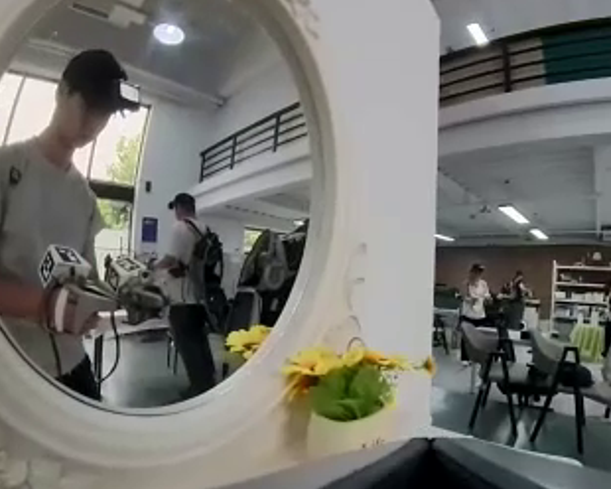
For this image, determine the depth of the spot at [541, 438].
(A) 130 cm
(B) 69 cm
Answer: A
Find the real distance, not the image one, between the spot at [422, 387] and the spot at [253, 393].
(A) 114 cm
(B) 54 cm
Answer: B
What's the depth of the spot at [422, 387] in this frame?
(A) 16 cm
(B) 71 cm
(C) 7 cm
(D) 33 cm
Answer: B
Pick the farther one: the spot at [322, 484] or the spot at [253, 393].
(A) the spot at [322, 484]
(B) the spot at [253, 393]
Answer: B
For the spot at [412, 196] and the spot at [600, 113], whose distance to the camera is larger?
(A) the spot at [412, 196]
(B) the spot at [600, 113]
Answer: B
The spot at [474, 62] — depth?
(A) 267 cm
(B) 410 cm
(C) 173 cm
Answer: A
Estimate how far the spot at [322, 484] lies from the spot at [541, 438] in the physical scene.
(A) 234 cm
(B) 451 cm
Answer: A
